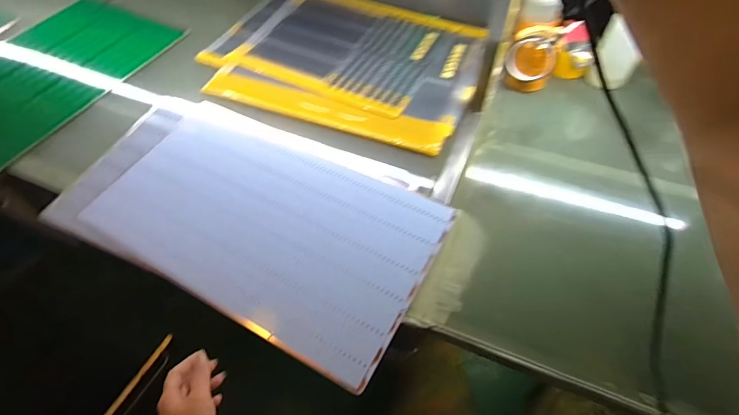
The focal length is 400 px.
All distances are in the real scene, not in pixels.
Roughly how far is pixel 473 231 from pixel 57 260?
1380mm

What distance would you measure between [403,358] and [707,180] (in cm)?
53.9

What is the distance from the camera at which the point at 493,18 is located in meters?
0.70

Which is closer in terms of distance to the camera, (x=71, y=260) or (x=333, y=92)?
(x=333, y=92)

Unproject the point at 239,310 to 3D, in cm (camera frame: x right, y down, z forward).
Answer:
(-19.8, 15.7, 59.4)

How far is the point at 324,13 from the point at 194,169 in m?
0.55

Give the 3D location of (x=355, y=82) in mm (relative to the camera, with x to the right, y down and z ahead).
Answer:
(-34, -278, 899)

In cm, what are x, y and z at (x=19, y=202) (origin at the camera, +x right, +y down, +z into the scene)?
(-100.8, -1.4, 111.5)

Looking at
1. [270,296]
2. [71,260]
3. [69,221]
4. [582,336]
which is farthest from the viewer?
[71,260]

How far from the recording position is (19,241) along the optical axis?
1278 mm

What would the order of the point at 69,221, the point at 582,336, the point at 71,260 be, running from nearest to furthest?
the point at 69,221 → the point at 582,336 → the point at 71,260

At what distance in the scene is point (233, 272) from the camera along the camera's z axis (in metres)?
0.63

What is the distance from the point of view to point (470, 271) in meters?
0.66

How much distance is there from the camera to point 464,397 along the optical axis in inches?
26.44

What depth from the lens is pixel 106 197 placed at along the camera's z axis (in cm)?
70.8

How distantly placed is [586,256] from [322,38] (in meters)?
0.77

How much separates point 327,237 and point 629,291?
538 mm

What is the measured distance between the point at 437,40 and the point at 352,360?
76.1cm

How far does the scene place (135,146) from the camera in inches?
31.23

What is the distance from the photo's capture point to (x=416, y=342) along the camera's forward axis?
714 mm

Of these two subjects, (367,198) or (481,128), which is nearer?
(367,198)

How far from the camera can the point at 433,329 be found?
59.9 centimetres

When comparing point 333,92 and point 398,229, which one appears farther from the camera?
point 333,92
